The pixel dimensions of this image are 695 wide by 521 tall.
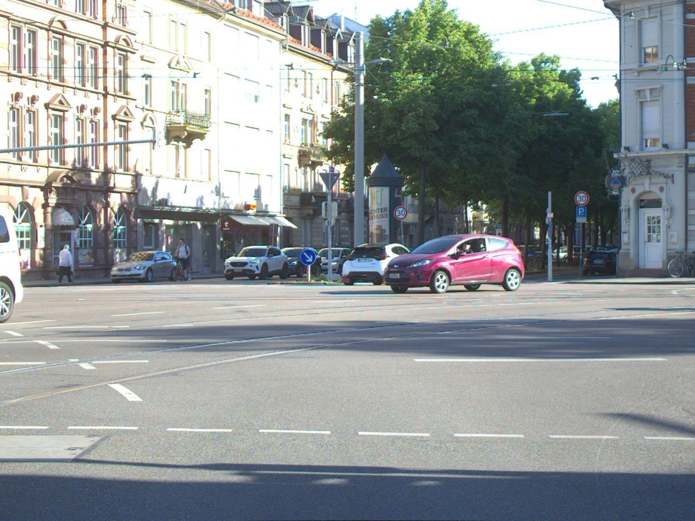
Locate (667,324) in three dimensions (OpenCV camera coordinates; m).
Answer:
(5.02, 0.99, 23.33)

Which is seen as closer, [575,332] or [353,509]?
[353,509]

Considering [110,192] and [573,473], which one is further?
[110,192]

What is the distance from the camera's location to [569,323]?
23575 millimetres

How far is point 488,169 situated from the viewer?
2932 inches

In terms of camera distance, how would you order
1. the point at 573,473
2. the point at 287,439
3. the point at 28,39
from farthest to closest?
1. the point at 28,39
2. the point at 287,439
3. the point at 573,473

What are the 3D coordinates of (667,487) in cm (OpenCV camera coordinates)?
(194, 136, 899)

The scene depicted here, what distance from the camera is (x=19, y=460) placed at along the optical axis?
9.32m

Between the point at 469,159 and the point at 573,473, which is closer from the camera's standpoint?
the point at 573,473

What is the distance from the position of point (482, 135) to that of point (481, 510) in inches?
2404

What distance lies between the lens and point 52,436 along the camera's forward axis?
10483mm

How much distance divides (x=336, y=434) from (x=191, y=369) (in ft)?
15.7

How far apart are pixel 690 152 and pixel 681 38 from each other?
4.47 metres

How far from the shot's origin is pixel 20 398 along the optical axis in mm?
12922

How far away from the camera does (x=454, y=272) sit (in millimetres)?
36600

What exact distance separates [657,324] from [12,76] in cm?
4544

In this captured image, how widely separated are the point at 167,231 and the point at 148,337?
5961 centimetres

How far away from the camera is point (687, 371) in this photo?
52.3 ft

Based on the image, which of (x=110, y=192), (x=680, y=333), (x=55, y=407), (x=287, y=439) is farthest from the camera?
(x=110, y=192)

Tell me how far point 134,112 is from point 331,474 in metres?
66.2

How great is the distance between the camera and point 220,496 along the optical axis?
27.6 ft

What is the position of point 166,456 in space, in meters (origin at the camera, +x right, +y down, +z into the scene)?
(-1.18, 1.27, 9.71)

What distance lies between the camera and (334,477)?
908cm
